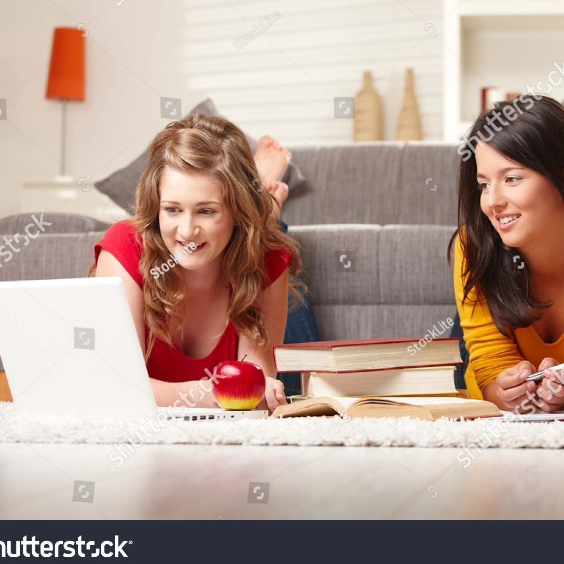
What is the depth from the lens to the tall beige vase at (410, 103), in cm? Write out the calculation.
Opposite edges: (409, 68), (409, 141)
True size parallel to the image plane ~ 27.2 cm
Apparent size = 141 - 68 = 73 px
Focal length ~ 1810 px
Distance = focal length * true size / apparent size = 1810 * 27.2 / 73 = 674.4 cm
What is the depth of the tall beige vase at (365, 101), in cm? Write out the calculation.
Opposite edges: (368, 71), (367, 141)
True size parallel to the image plane ~ 26.4 cm
Apparent size = sqrt((368 - 367)**2 + (141 - 71)**2) = 70 px
Distance = focal length * true size / apparent size = 1810 * 26.4 / 70 = 682.6 cm
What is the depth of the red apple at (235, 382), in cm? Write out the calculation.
Opposite edges: (212, 385), (265, 385)
True size parallel to the image plane ~ 8.4 cm
Apparent size = 265 - 212 = 53 px
Distance = focal length * true size / apparent size = 1810 * 8.4 / 53 = 286.9 cm
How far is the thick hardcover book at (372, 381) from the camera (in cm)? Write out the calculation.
Opposite edges: (307, 384), (453, 380)
True size parallel to the image plane ~ 22.8 cm
Apparent size = sqrt((453 - 307)**2 + (384 - 380)**2) = 146 px
Distance = focal length * true size / apparent size = 1810 * 22.8 / 146 = 282.7 cm
